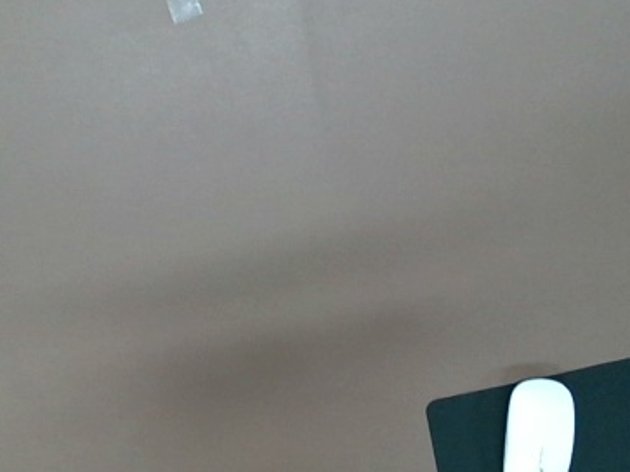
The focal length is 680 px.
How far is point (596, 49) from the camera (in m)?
0.54
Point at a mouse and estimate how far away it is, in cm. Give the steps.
Pixel: (542, 408)
Endpoints: (505, 434), (573, 439)
Size in the image = sqrt((573 - 505)^2 + (439 - 434)^2) = 68 px
True size ≈ 5.9 cm
Distance = focal length * true size / size in the image = 680 * 5.9 / 68 = 59.0 cm
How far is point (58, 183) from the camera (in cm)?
56.8
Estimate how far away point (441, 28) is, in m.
0.54
